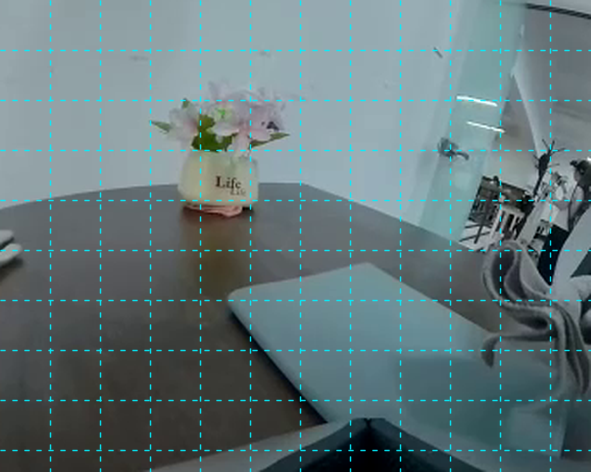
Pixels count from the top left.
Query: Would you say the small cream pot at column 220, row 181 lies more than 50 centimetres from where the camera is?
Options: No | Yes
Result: No
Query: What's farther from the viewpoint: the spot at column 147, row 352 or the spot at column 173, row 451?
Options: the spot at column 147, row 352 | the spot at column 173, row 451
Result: the spot at column 147, row 352
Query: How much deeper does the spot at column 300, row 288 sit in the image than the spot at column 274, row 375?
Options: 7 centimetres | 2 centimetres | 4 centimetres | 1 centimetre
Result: 7 centimetres
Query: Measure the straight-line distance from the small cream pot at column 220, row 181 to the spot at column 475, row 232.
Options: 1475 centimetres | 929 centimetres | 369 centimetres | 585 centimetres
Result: 369 centimetres
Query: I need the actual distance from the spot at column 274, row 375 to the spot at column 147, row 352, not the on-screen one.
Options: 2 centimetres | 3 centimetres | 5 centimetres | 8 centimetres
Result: 8 centimetres
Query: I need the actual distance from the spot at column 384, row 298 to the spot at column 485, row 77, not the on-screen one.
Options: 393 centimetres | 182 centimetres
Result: 182 centimetres
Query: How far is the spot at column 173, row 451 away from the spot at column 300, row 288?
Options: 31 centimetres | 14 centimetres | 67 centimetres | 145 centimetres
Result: 14 centimetres
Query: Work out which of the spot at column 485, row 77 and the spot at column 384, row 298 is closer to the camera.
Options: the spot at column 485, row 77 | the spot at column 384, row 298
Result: the spot at column 384, row 298
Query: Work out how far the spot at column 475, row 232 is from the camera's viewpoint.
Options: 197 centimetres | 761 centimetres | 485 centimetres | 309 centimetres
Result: 309 centimetres
